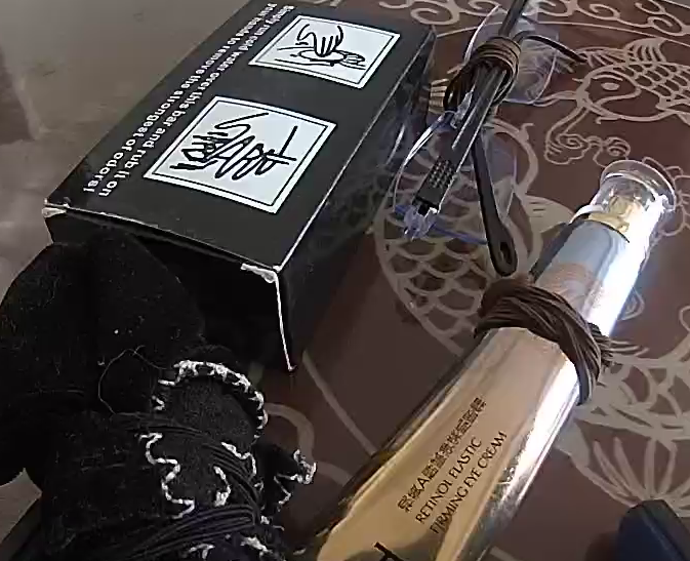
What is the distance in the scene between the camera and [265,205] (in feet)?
0.390

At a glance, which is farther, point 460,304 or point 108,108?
point 108,108

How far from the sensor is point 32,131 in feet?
0.644

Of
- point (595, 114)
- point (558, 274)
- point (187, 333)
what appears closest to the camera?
point (187, 333)

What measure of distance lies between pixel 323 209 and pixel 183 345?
39 millimetres

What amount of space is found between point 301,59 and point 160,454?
0.353ft

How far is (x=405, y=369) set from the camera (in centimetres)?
13.6

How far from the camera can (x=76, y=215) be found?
12.0cm

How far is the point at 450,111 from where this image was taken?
0.169 m

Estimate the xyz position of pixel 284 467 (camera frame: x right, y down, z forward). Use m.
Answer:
(-0.010, 0.031, 0.101)

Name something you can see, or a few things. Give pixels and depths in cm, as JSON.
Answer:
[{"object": "gold eye cream tube", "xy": [485, 415], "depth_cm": 10.9}, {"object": "black box", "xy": [250, 149], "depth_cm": 12.9}, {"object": "black fabric pouch", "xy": [158, 518], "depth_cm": 7.6}]

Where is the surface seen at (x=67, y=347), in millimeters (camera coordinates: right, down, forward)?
(-45, 10, 95)

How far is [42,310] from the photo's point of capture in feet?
0.323

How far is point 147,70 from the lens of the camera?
0.218 meters

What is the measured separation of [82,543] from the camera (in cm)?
7.5

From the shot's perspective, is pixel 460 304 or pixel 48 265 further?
pixel 460 304

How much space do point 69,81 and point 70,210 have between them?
12.5 cm

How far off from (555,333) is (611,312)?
0.051ft
